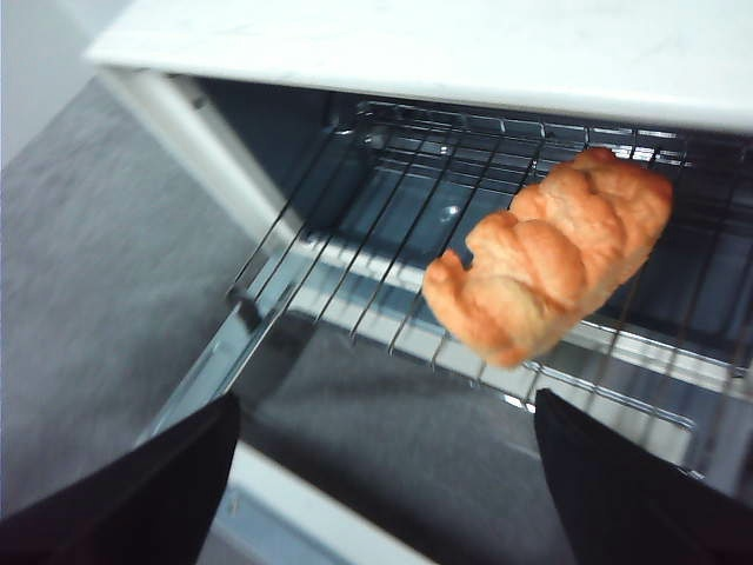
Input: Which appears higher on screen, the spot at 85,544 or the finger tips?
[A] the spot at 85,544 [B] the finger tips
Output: [B]
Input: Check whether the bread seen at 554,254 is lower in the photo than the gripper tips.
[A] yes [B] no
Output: [B]
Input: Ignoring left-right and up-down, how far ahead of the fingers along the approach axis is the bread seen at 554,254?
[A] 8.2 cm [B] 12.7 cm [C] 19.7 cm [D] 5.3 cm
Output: [A]
